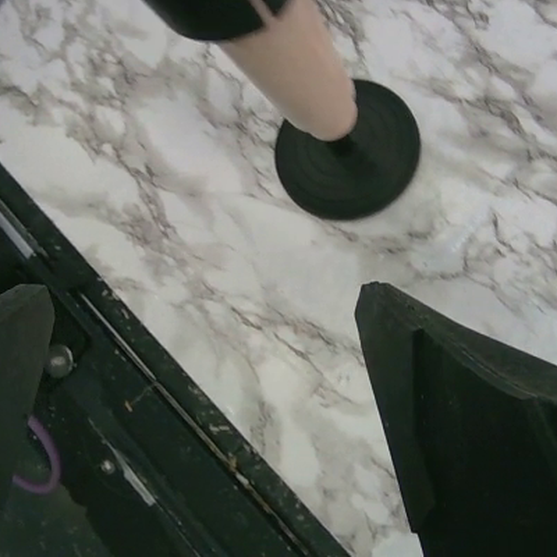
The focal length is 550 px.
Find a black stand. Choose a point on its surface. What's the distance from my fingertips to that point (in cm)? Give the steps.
Where the fingertips would meet: pixel (202, 298), depth ≈ 14.9 cm
Black stand: pixel (343, 180), depth ≈ 40.6 cm
Ahead = object depth − fingertip depth = 40.6 − 14.9 = 25.7 cm
Right of the fingertips ≈ 9.4 cm
Down from the fingertips ≈ -5.3 cm
Total distance = √(ahead² + right² + down²) = √(25.7² + 9.4² + (-5.3)²) = 27.9 cm
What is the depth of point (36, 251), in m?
0.53
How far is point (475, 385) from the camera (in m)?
0.08
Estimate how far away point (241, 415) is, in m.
0.43
